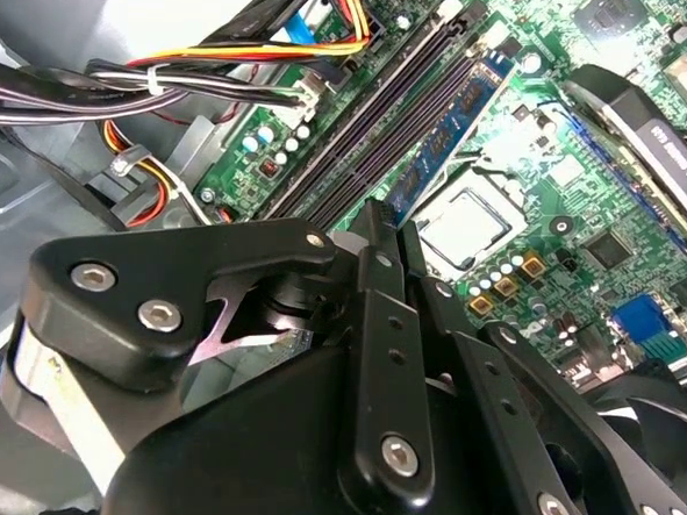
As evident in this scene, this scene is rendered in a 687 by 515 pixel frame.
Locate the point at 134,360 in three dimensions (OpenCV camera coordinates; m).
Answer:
(-0.031, 0.016, 0.069)

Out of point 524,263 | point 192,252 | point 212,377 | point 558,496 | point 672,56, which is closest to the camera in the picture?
point 558,496

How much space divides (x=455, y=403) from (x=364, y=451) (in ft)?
0.112

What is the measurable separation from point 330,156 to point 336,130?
0.014m

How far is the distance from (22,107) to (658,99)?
0.846ft

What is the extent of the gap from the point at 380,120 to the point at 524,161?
7.4cm

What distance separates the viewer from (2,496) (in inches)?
7.74

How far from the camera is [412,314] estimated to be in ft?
0.333

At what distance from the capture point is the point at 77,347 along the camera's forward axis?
2.79 inches

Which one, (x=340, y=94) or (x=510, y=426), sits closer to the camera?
(x=510, y=426)

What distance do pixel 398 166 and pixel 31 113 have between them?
15.4cm

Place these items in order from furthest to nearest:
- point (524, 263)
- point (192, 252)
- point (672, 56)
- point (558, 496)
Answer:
point (524, 263)
point (672, 56)
point (192, 252)
point (558, 496)

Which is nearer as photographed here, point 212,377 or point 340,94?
point 340,94

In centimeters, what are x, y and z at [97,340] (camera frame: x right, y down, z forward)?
(-3.7, 1.2, 6.9)

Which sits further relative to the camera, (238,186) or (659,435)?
(238,186)

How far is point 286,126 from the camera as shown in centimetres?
22.2

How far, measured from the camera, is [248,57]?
0.165m

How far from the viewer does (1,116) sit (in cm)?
15.9

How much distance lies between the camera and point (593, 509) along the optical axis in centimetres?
8.6

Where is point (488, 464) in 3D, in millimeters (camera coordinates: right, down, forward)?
(24, 34, 74)

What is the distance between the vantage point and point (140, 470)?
0.184 feet

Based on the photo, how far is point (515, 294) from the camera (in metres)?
0.266

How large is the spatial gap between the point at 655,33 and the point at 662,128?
74 mm
